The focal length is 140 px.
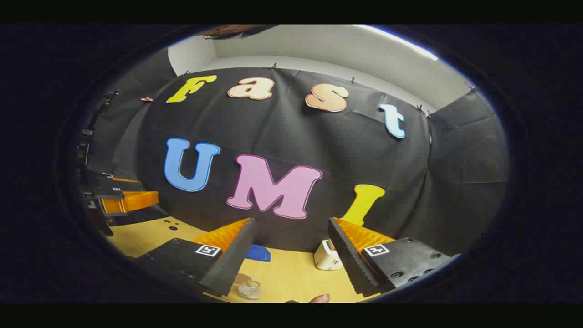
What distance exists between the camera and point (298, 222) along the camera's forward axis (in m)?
0.64

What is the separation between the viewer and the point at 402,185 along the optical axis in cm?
60.0

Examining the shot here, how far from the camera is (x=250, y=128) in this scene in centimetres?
56.9

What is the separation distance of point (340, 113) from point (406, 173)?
0.56 meters

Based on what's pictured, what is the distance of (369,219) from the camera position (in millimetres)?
633

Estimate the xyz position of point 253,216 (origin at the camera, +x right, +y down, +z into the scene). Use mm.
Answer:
(-185, 225, 621)

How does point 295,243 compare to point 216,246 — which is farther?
point 295,243

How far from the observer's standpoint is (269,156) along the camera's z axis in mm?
586

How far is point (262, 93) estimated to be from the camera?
0.56 meters

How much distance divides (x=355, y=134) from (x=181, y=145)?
2.938ft

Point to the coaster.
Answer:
(241, 278)

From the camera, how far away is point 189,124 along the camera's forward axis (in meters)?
0.53

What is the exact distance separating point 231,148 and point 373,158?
0.68m

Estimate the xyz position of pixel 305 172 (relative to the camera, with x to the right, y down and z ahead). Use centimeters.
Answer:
(6.0, -1.2, 59.5)

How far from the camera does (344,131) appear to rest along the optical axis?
22.65 inches

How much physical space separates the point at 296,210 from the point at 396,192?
58.4 centimetres
